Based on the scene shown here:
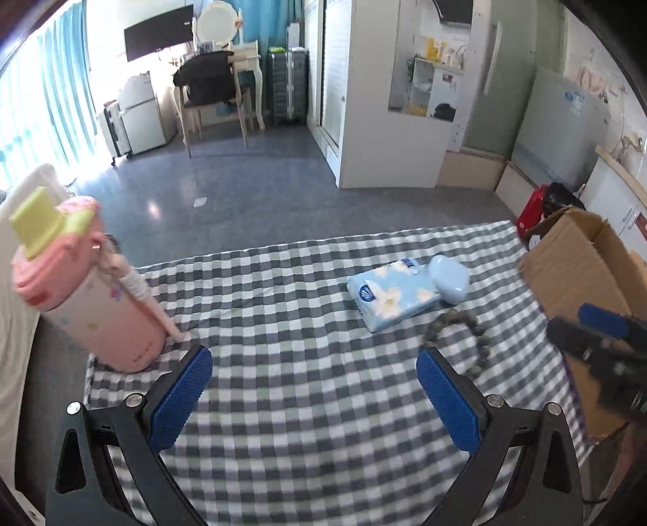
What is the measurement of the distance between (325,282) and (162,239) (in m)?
1.07

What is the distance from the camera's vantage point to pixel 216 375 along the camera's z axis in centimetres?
17.4

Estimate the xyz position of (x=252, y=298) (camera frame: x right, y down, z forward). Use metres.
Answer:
(-0.056, 0.019, 0.220)

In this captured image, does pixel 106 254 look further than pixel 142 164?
No

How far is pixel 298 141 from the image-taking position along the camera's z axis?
64.24 inches

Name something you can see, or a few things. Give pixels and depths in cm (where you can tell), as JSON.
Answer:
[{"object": "fridge", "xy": [562, 130]}, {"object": "checked cloth", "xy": [307, 324], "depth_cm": 20.6}, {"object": "pink bottle", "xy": [81, 291]}, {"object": "cardboard box", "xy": [582, 267]}, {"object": "chair", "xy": [210, 93], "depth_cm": 116.8}, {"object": "white partition", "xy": [384, 101], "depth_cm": 85.7}]

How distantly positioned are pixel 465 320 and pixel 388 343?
0.08 m

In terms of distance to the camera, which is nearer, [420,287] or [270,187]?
[420,287]

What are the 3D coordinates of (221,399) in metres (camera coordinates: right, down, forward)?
(-0.070, 0.092, 0.163)

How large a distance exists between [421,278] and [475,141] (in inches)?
58.18

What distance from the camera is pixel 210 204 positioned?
45.22 inches

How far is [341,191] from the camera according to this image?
121.1 cm

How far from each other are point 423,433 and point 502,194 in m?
1.81

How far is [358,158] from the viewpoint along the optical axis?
109.3 cm

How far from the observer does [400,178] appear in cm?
121.2

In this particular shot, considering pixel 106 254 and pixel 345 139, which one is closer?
pixel 106 254

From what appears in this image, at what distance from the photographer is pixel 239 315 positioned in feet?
0.69

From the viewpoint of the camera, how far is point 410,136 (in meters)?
1.01
